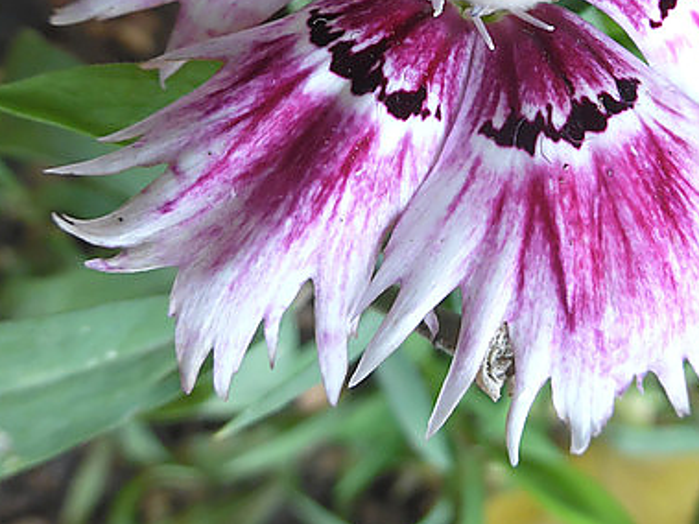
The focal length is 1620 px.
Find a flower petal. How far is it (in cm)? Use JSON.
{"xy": [576, 229], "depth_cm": 7.3}
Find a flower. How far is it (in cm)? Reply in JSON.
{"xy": [450, 65], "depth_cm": 7.7}
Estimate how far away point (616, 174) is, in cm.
7.5
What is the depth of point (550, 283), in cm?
7.2
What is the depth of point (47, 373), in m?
0.081
